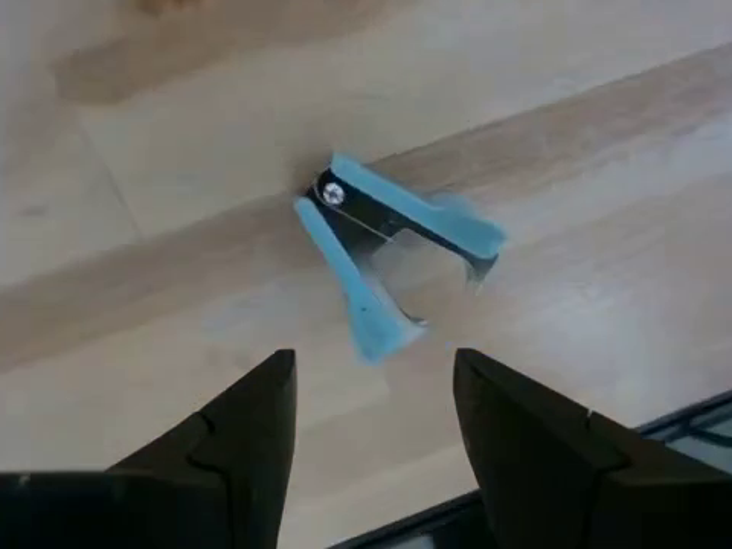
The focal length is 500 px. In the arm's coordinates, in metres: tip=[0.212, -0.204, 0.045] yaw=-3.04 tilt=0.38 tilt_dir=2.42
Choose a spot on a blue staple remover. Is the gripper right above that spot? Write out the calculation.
Blue staple remover: at (356, 208)
Where the gripper would land: (338, 292)
Gap right in the picture ≈ 0.007 m
Gap up in the picture ≈ 0.020 m
Picture right, in the arm's axes = (cos(yaw), sin(yaw)) = (cos(-3.04), sin(-3.04)) = (-0.995, -0.101)
Picture up, in the arm's axes = (-sin(yaw), cos(yaw)) = (0.101, -0.995)
Move = gap right × picture right + gap up × picture up = 0.007 × (-0.995, -0.101) + 0.020 × (0.101, -0.995) = (-0.005, -0.021) m
Target = tip + move = (0.212, -0.204) + (-0.005, -0.021) = (0.207, -0.225) m
Distance to move = √((-0.005)² + (-0.021)²) = 0.022 m
Lined up (within 0.02 m)? 0.022 ≥ 0.02, so no
